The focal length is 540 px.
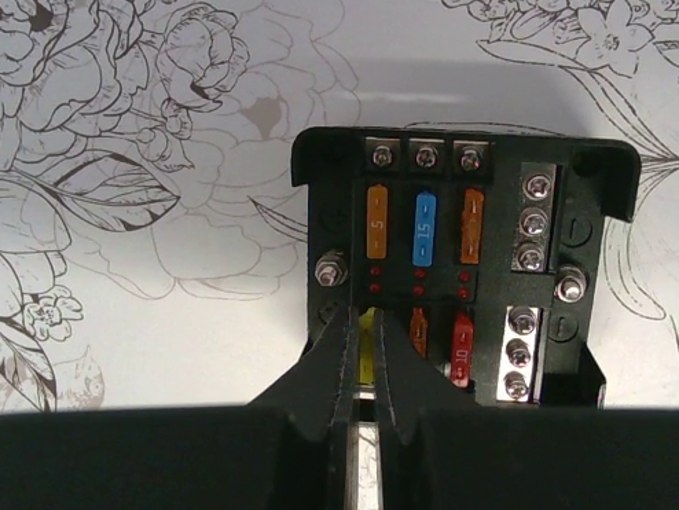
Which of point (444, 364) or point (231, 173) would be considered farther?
point (231, 173)

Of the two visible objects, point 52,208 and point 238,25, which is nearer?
point 238,25

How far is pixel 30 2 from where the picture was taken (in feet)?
0.574

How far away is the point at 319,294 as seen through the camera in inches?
6.41

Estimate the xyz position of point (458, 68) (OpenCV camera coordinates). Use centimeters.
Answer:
(3.6, -5.6, 16.0)

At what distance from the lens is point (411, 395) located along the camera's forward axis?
8.5 centimetres

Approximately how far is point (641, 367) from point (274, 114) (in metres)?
0.147

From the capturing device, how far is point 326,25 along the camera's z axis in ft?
0.533

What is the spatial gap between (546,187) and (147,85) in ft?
0.417

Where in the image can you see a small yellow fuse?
(366, 340)

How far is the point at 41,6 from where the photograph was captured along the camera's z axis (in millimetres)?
175

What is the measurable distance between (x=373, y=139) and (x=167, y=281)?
92 mm

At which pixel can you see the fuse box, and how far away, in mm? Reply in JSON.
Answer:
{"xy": [484, 267], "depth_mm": 150}

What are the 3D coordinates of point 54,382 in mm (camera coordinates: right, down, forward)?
(-108, 49, 211)

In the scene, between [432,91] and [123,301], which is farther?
[123,301]

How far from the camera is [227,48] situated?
16.9 cm

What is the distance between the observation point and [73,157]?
0.611ft

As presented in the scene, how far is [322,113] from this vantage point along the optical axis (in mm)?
169

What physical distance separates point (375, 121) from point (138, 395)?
0.134m
